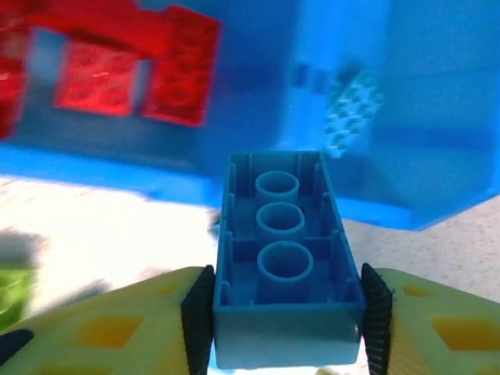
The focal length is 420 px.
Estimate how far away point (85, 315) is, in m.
0.068
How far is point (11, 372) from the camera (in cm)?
5.3
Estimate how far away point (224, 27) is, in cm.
24.9
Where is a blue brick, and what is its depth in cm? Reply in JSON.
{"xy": [288, 299], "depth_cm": 9.1}
